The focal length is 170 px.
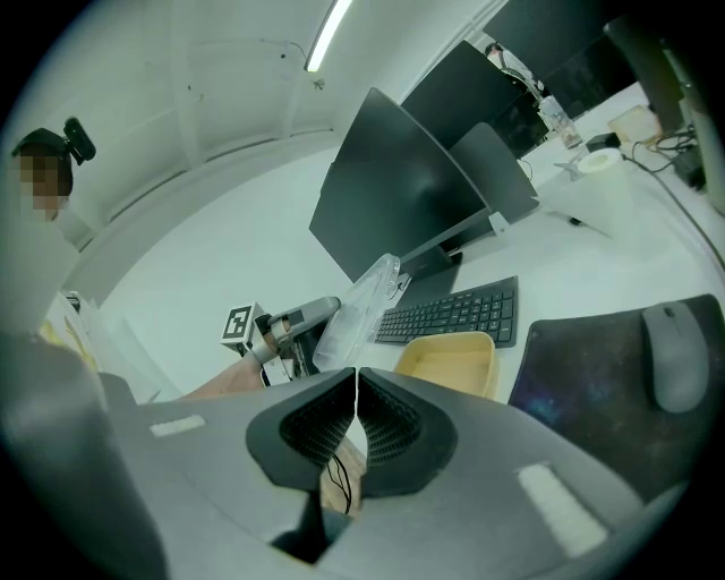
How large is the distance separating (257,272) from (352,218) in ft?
4.795

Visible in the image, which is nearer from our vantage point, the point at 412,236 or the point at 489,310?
the point at 489,310

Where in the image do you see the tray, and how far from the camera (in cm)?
[448,364], 25.0 cm

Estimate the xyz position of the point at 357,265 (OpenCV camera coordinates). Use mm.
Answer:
(-18, -77, 597)

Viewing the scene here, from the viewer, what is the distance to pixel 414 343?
28.9 cm

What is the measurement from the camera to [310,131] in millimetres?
2431

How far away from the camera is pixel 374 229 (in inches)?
17.28

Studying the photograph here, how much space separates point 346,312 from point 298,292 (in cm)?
155.3

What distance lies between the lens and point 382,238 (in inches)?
17.39

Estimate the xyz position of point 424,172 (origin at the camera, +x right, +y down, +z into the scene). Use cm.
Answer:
(11.2, -20.9, 26.8)

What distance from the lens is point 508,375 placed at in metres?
0.164

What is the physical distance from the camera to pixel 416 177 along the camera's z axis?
11.16 inches

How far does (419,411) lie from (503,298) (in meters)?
0.271

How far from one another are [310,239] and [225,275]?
3.167 feet

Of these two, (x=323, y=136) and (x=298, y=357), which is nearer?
(x=298, y=357)

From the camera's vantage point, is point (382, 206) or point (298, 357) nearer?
point (298, 357)

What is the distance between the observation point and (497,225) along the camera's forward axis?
366 mm

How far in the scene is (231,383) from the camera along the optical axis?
0.639 feet

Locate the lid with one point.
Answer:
[360,308]
